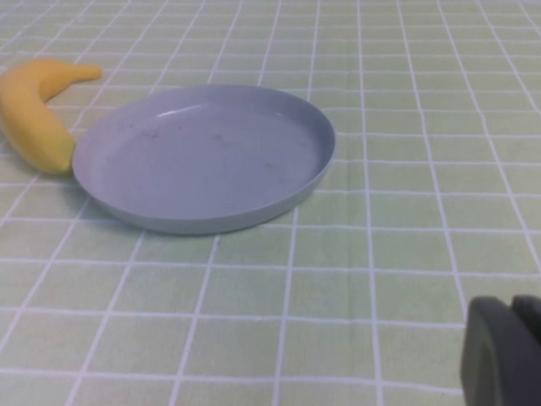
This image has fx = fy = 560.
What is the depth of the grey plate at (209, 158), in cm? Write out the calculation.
Physical size ≈ 18.6 cm
Edges: (74, 173), (334, 146)
Size in the image = sqrt((334 - 74)^2 + (173 - 146)^2) = 261 px
Depth = focal length * physical size / size in the image = 560 * 18.6 / 261 = 39.9 cm
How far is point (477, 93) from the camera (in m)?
0.51
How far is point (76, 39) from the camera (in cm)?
62.3
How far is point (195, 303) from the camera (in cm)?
32.0
